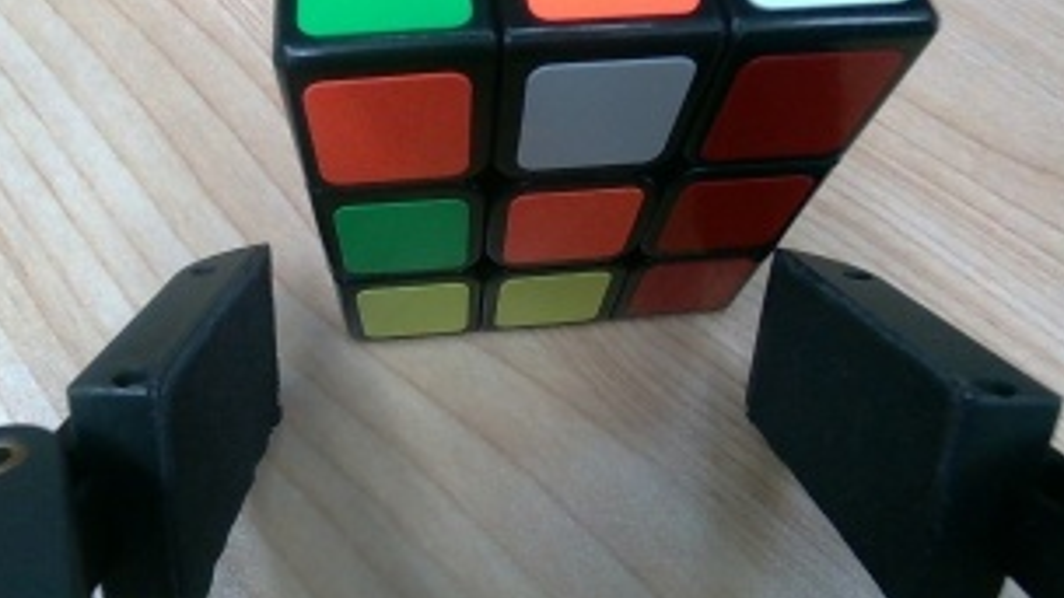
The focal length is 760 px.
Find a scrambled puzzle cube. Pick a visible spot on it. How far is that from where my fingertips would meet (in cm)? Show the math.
Where the fingertips would meet: pixel (500, 327), depth ≈ 11.2 cm
Scrambled puzzle cube: pixel (603, 33), depth ≈ 5.6 cm
Ahead = object depth - fingertip depth = 5.6 - 11.2 = -5.6 cm
Right of the fingertips ≈ 0.3 cm
Down from the fingertips ≈ -2.6 cm
Distance = √(ahead² + right² + down²) = √((-5.6)² + 0.3² + (-2.6)²) = 6.2 cm
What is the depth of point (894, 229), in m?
0.119
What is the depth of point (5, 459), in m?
0.061
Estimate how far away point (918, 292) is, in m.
0.113
